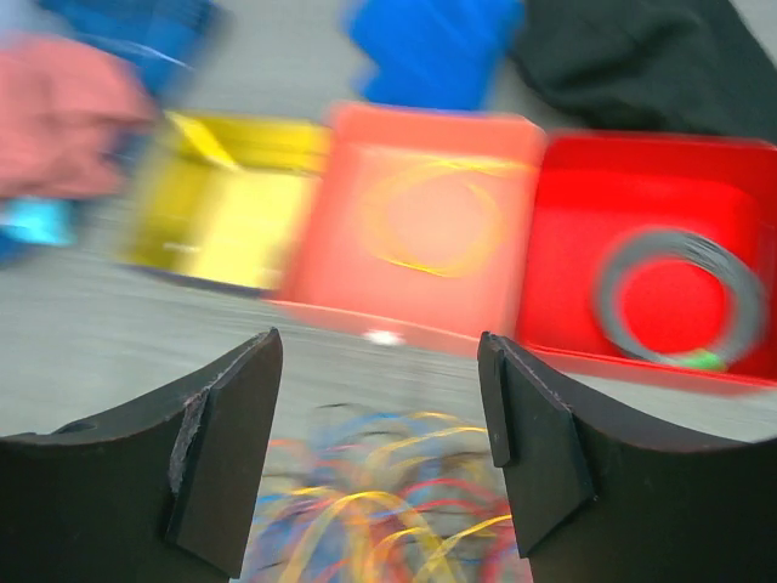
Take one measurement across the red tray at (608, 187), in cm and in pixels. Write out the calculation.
True size ≈ 19.1 cm
Opposite edges: (644, 381), (658, 138)
Size in the image = sqrt((658 - 644)^2 + (381 - 138)^2) = 243 px
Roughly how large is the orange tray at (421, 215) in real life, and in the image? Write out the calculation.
True size ≈ 20.5 cm
Opposite edges: (390, 341), (427, 113)
Size in the image = sqrt((427 - 390)^2 + (341 - 113)^2) = 231 px
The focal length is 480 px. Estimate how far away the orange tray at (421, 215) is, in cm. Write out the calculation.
Distance from the camera = focal length * true size / size in the image = 480 * 20.5 / 231 = 42.6 cm
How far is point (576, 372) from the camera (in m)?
0.372
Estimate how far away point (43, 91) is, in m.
0.475
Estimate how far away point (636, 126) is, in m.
0.384
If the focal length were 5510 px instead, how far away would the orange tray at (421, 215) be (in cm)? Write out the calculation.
Distance from the camera = focal length * true size / size in the image = 5510 * 20.5 / 231 = 489.0 cm
